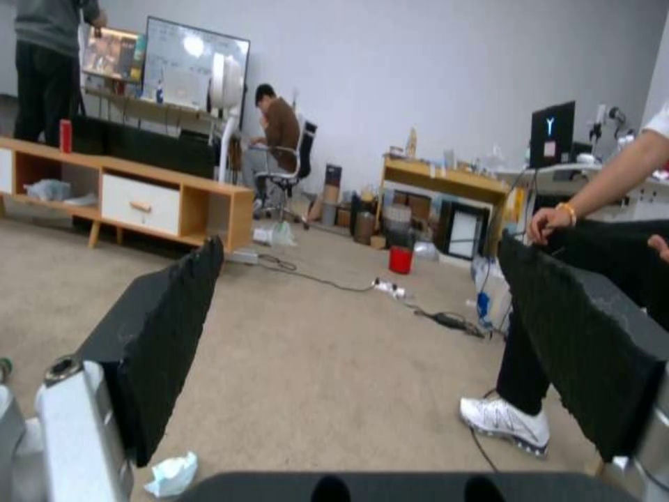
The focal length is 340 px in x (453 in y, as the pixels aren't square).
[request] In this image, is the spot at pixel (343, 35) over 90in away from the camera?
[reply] Yes.
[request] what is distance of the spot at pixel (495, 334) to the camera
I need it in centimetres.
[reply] Maybe 193.7cm.
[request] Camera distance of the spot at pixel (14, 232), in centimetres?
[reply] The depth is 187.2cm.
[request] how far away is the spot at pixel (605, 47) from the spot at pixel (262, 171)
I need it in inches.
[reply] Straight line: 167.1in.
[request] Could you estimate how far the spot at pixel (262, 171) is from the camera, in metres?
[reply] 3.522m, roughly.
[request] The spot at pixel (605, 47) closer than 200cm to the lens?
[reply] No.
